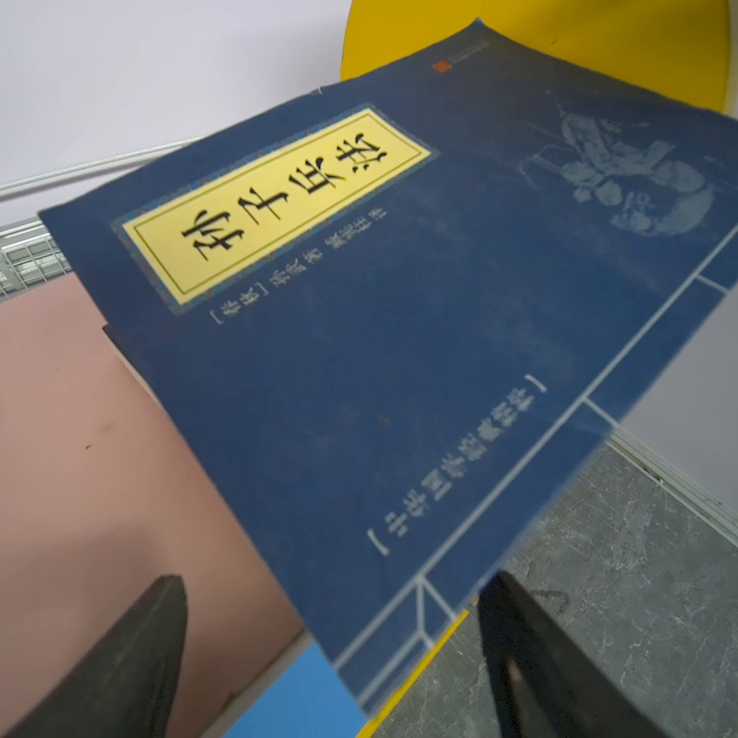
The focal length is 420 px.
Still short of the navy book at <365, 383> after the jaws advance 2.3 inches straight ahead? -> Nope
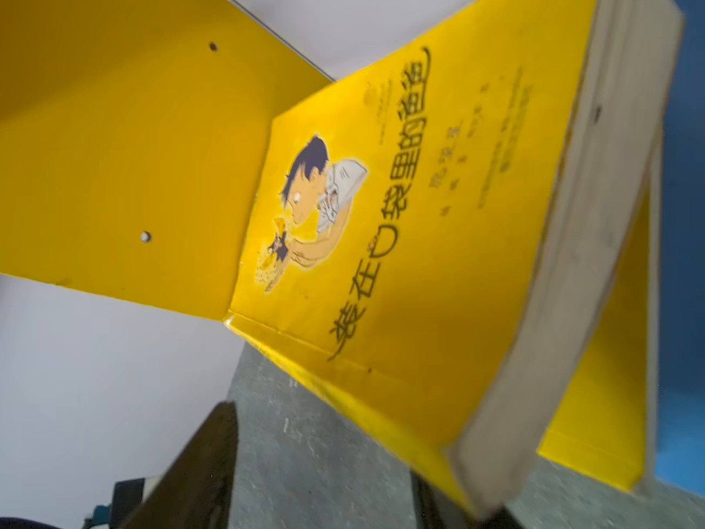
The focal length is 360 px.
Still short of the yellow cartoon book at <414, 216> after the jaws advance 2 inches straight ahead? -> Nope
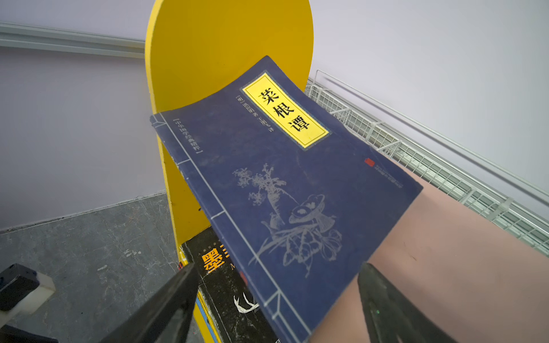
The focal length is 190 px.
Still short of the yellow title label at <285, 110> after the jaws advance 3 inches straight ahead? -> Yep
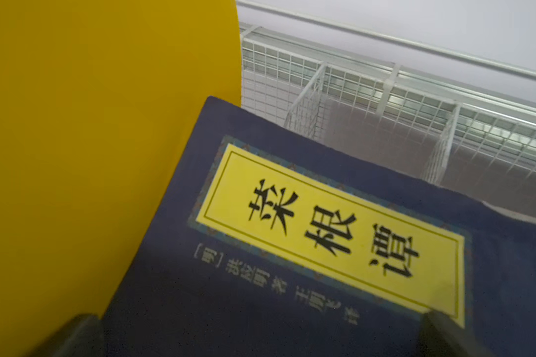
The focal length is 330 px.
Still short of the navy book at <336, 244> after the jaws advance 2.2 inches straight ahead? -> Nope
